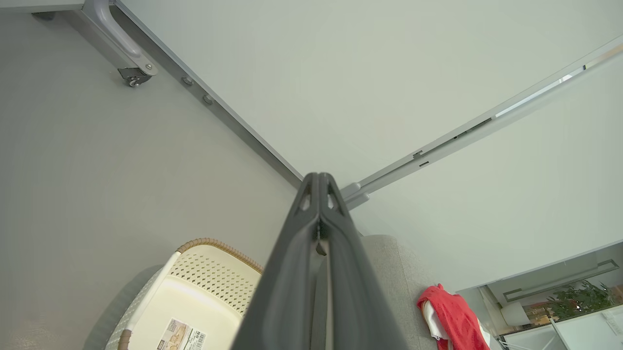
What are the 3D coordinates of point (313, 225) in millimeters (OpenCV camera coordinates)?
(1, 19, 77)

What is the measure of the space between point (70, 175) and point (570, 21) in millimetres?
1199

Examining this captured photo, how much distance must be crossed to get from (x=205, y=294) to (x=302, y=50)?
2.163 ft

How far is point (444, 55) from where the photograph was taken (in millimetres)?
651

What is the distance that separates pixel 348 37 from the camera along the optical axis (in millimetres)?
643

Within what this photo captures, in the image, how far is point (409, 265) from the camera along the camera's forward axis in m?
0.628

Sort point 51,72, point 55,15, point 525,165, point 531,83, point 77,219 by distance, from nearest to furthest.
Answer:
point 77,219 → point 51,72 → point 55,15 → point 531,83 → point 525,165

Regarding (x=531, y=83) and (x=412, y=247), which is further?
(x=412, y=247)

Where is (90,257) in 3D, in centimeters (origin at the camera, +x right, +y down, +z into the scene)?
(-38.7, 15.8, 39.8)

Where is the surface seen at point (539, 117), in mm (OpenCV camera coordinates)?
(715, -158, 723)

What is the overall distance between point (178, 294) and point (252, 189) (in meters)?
0.386

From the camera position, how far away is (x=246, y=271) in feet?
1.562

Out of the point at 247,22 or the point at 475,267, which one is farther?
the point at 475,267

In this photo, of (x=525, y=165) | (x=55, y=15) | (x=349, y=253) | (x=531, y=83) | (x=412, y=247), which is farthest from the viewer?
(x=412, y=247)

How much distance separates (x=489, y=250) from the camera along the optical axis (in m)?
1.111

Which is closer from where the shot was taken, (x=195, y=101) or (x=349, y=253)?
(x=349, y=253)

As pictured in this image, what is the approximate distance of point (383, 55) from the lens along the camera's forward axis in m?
0.664

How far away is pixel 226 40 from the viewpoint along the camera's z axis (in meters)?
0.669

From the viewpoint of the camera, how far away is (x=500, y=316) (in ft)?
12.338

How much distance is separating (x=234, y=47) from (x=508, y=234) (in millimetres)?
1324

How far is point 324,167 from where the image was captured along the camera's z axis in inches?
35.40

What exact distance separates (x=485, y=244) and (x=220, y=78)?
1.306 m

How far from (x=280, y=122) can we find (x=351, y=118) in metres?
0.236
